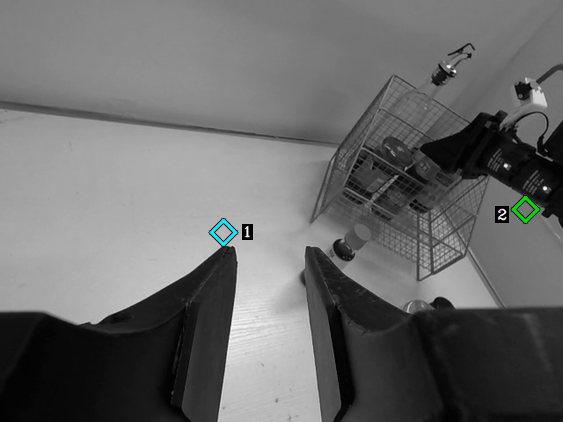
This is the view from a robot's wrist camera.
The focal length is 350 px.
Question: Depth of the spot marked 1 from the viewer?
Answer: 554 millimetres

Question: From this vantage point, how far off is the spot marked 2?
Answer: 773 millimetres

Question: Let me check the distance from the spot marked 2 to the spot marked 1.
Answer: 683 millimetres

